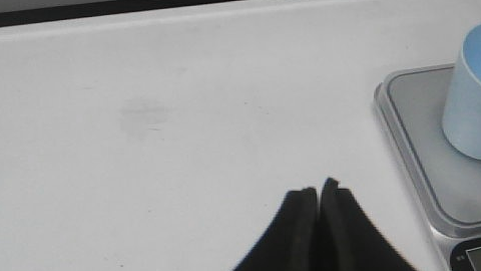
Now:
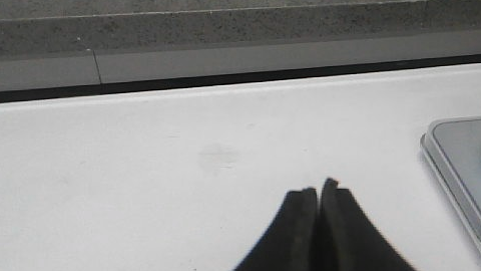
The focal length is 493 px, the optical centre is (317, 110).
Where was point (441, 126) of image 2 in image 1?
[398, 80]
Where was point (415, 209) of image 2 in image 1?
[364, 178]
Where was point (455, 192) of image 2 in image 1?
[408, 164]
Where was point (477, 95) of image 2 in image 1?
[440, 23]
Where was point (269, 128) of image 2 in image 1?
[201, 75]
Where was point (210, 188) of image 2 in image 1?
[133, 160]
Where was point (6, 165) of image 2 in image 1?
out of view
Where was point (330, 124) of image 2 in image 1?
[273, 67]
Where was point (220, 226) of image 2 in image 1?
[146, 211]
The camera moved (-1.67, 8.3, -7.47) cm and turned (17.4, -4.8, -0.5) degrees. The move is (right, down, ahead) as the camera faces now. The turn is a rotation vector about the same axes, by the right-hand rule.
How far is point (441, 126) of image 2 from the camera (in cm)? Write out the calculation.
Match in image 1: (398, 80)
Lens distortion: small
With the camera's turn undone = (398, 80) rotated by (-17.4, 4.8, 0.5) degrees = (444, 234)
Parallax in y = 234 - 126 = 108 px
Pixels from centre = 234 - 110 = 124 px
Depth = (focal length * move down - pixels from centre * move ahead) / parallax = (493 * 8.3 - 124 * (-7.47)) / 108 = (4091.9 - (-926.28)) / 108 = 5018.18 / 108 = 46.5 cm
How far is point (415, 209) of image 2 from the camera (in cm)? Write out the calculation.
Match in image 1: (364, 178)
Lens distortion: small
With the camera's turn undone = (364, 178) rotated by (-17.4, 4.8, 0.5) degrees = (412, 345)
Parallax in y = 345 - 209 = 136 px
Pixels from centre = 345 - 110 = 235 px
Depth = (focal length * move down - pixels from centre * move ahead) / parallax = (493 * 8.3 - 235 * (-7.47)) / 136 = (4091.9 - (-1755.45)) / 136 = 5847.35 / 136 = 43.0 cm
